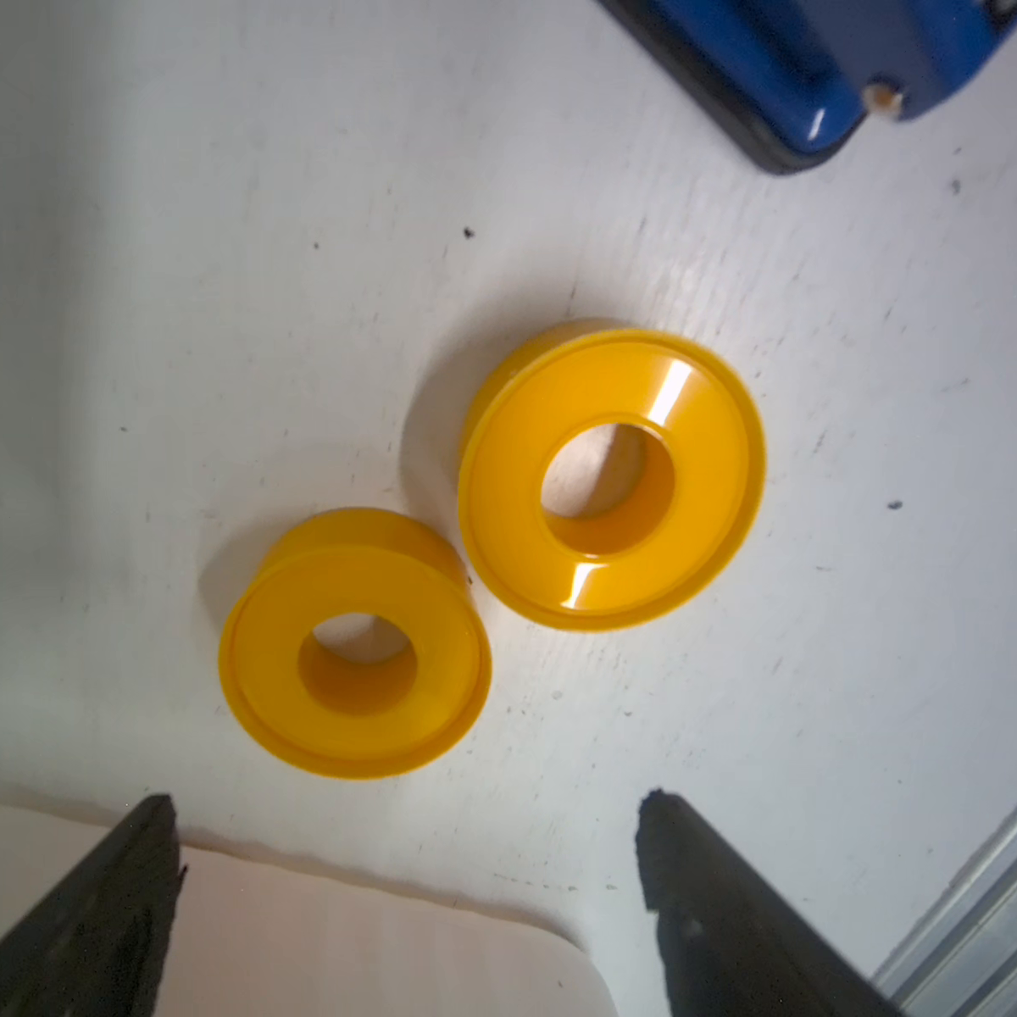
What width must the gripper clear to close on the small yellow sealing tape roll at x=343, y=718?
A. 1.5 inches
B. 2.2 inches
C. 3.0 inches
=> B
